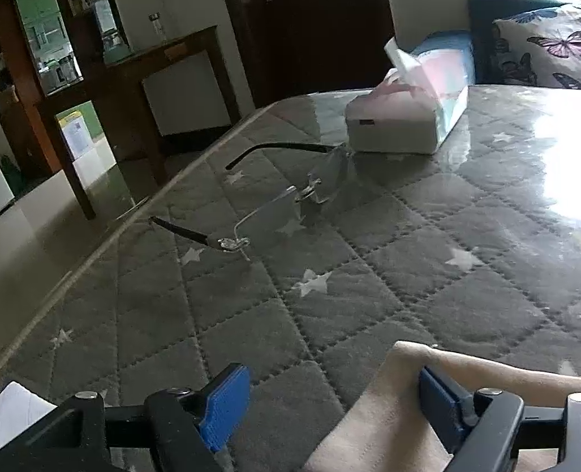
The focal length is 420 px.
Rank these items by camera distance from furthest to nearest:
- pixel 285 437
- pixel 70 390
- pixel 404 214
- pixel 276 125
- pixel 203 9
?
pixel 203 9, pixel 276 125, pixel 404 214, pixel 70 390, pixel 285 437

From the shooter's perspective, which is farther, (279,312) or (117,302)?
(117,302)

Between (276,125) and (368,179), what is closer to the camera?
(368,179)

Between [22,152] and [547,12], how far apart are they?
4.396 m

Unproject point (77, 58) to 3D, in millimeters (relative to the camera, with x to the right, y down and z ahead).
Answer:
(-1580, -1316, 2605)

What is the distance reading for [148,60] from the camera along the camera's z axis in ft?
5.890

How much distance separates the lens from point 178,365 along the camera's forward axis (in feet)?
0.701

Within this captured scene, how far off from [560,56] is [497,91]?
998mm

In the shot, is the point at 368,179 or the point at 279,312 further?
the point at 368,179

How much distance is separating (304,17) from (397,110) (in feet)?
6.753

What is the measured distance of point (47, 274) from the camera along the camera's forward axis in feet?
6.567

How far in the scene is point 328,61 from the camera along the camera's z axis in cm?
213.9

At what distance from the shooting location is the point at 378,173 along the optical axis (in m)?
0.333

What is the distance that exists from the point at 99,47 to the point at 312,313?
3065 millimetres

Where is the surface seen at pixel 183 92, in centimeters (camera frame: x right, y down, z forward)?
(-67.0, -88.2, 243.1)

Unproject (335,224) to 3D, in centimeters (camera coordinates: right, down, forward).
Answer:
(3.1, -0.8, 28.5)

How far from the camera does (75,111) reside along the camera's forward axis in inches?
145.16

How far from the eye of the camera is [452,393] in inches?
3.98

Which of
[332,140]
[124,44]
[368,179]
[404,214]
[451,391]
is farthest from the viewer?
[124,44]

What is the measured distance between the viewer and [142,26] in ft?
7.379

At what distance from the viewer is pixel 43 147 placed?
3458 millimetres

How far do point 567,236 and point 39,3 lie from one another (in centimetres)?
458.1

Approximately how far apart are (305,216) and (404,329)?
0.437ft
